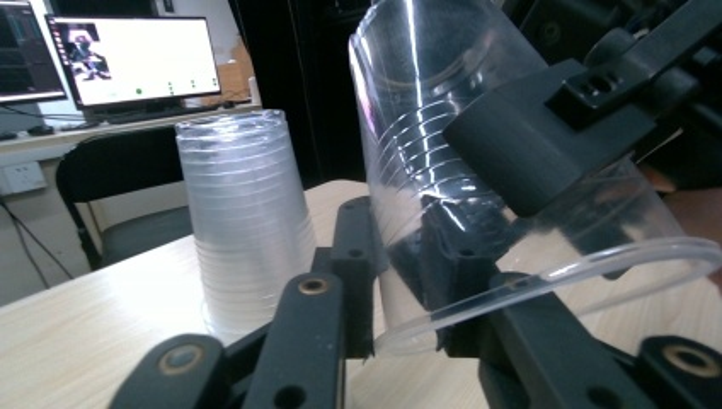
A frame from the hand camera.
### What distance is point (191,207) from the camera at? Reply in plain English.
Point (191,207) is at a depth of 6.7 inches.

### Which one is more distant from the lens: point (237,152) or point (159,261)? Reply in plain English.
Of point (237,152) and point (159,261), the more remote from the camera is point (159,261).

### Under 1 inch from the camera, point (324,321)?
no

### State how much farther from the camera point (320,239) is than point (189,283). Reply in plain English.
The depth gap between point (189,283) and the farther point (320,239) is 3.0 inches.

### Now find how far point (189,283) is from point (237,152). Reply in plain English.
Point (237,152) and point (189,283) are 11.7 inches apart.

